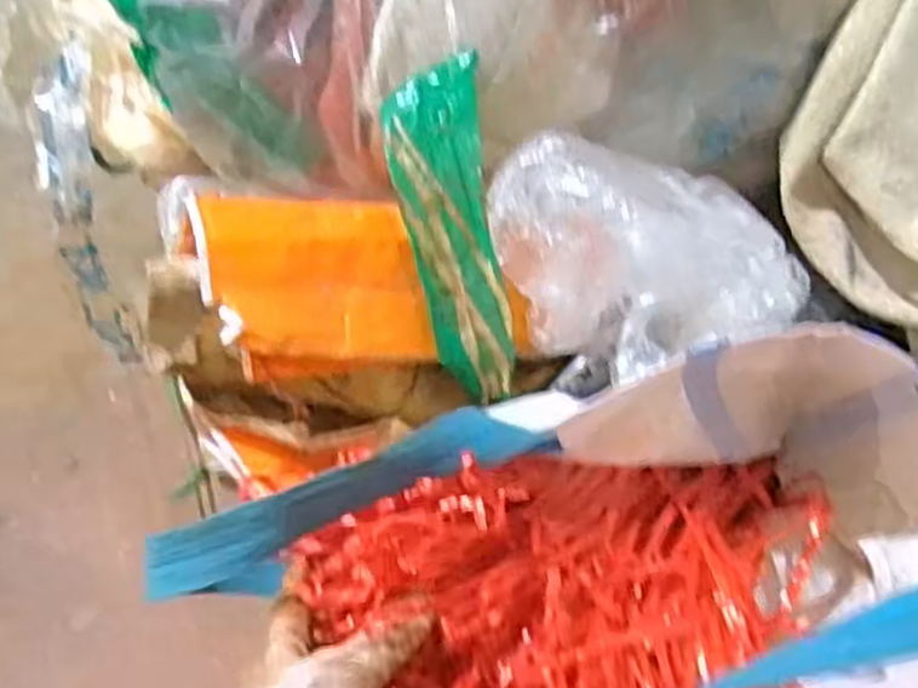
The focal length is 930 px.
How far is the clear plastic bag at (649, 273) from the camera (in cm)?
44.9
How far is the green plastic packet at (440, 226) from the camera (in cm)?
46.9
